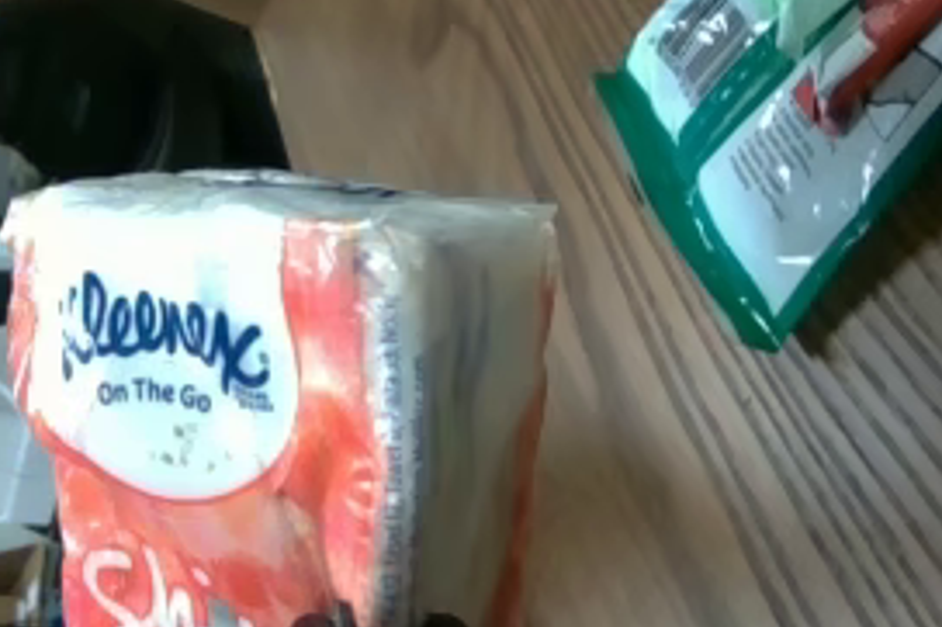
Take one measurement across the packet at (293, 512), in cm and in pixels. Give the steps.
Real size ≈ 4.7 cm
Opposite edges: (65, 524), (528, 500)
Size in pixels = √((528 - 65)² + (524 - 500)²) = 464 px
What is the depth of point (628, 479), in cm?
38.6
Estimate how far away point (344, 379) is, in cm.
9.3
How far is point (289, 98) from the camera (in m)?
0.819
